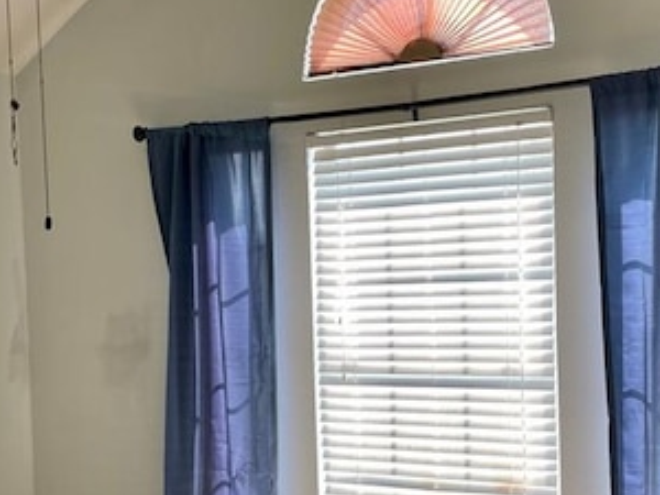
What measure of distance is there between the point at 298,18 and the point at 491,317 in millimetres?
1152

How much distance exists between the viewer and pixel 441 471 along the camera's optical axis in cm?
300

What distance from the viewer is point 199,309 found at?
10.6 ft

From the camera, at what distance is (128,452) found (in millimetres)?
3516

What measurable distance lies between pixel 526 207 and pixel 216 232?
39.7 inches

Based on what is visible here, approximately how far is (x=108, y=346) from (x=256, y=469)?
77 centimetres

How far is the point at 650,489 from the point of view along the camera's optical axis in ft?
8.52

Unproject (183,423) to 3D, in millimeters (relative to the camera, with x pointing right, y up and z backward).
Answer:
(-496, -597, -3272)

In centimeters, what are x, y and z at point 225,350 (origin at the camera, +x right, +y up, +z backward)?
(-35, -34, -322)

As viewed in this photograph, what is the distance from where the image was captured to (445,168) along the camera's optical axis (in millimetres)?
3015

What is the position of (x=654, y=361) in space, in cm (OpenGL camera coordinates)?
(86, -30, -259)

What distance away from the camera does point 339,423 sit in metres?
3.17

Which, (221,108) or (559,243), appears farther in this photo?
(221,108)

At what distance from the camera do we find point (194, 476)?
325 cm

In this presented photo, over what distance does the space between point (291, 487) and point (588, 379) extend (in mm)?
1048

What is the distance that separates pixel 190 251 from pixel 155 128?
1.58ft

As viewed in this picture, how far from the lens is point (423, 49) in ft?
10.0

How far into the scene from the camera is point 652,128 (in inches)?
104

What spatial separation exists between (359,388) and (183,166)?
0.95m
